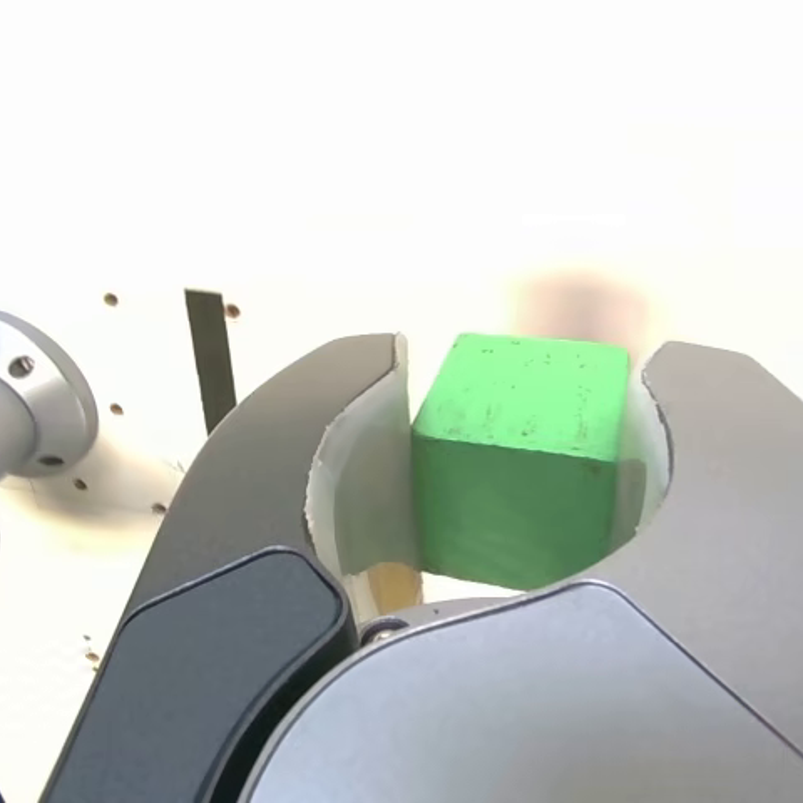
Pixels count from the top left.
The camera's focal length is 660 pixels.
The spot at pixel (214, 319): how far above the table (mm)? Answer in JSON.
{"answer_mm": 0}

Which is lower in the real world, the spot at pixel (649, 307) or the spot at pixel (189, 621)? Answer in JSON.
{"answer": "spot at pixel (649, 307)"}

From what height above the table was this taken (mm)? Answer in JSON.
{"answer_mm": 272}

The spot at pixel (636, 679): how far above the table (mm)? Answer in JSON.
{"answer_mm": 235}

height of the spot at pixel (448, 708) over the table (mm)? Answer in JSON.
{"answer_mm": 239}

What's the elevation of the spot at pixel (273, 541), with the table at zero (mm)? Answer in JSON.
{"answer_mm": 219}

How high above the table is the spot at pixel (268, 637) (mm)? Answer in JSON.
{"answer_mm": 232}

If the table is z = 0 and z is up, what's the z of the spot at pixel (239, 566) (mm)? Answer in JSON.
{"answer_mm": 223}

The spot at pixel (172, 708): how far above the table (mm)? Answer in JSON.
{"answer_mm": 240}

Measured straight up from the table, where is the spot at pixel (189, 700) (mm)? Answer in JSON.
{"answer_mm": 239}

